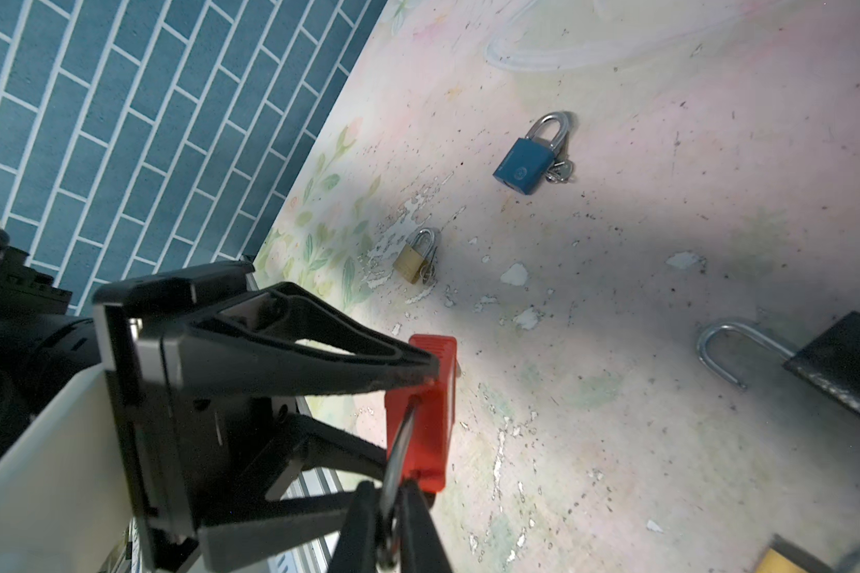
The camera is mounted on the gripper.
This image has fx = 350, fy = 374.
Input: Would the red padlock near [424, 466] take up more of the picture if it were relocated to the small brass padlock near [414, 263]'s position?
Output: no
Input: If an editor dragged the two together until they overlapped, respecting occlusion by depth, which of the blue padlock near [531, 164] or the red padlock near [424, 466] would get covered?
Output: the blue padlock
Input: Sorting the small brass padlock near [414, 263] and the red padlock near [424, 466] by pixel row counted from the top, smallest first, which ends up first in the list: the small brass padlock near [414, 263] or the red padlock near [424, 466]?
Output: the small brass padlock
